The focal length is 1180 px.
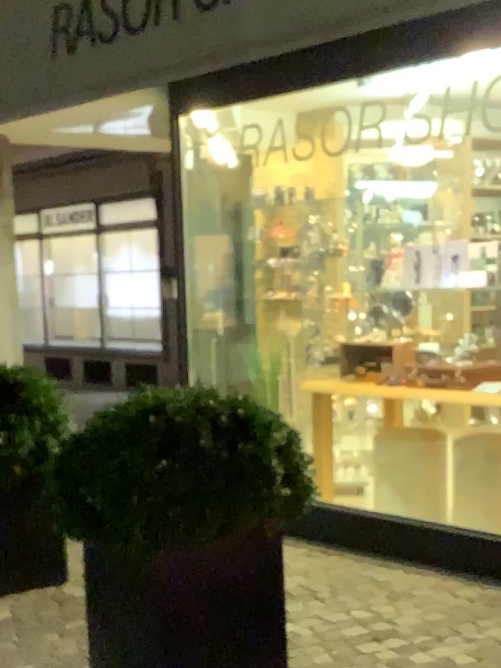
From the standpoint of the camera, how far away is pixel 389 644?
4077 mm

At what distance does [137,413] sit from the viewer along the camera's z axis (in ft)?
12.0

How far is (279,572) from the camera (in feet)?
16.1

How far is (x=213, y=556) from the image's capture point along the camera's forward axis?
3.64m
